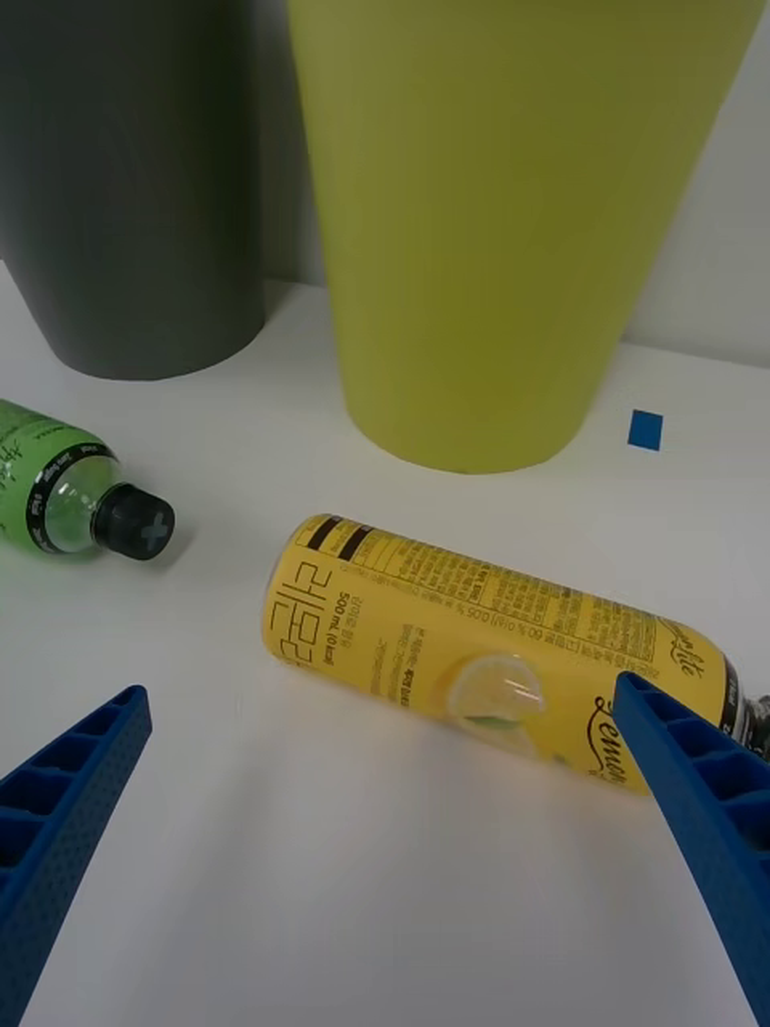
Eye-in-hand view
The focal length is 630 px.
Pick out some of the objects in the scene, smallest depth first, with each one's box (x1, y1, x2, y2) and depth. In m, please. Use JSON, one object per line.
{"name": "yellow lemon drink bottle", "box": [263, 515, 770, 791], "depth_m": 0.213}
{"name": "yellow bin", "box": [289, 0, 765, 472], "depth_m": 0.235}
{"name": "green plastic bottle", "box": [0, 400, 175, 560], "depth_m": 0.277}
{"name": "dark gray bin", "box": [0, 0, 263, 379], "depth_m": 0.311}

